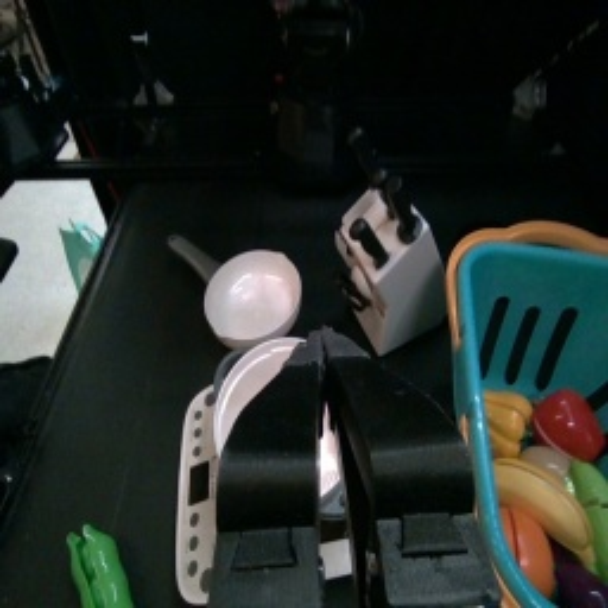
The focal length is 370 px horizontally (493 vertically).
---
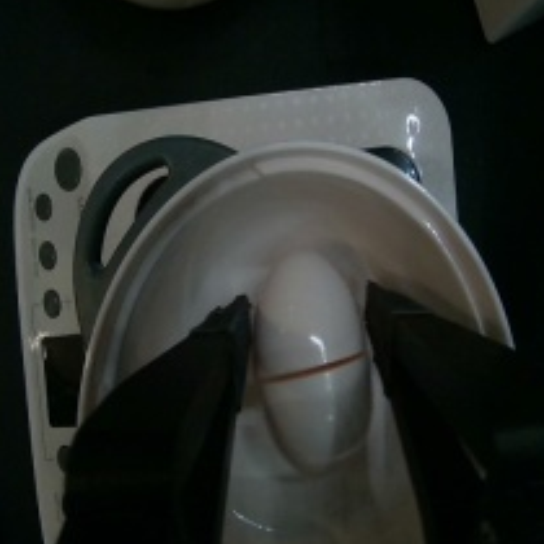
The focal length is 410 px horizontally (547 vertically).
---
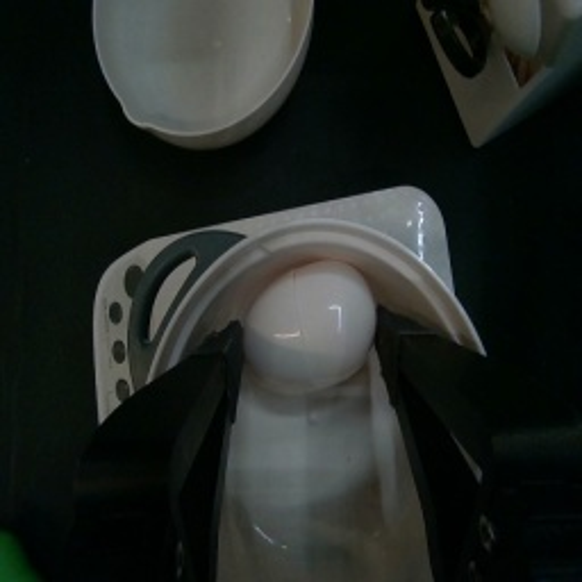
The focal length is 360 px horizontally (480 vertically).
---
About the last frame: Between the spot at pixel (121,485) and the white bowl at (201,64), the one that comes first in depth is the spot at pixel (121,485).
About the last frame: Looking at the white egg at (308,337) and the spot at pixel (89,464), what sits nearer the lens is the spot at pixel (89,464).
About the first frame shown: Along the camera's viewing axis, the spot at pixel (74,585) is 0.299 m out.
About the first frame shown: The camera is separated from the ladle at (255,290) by 0.479 m.
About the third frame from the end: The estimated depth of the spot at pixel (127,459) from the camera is 0.358 m.
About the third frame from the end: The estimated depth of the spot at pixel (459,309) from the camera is 0.316 m.
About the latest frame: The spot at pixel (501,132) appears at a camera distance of 0.198 m.
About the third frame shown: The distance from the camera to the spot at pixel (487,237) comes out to 0.197 m.
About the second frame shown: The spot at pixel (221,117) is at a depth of 0.163 m.
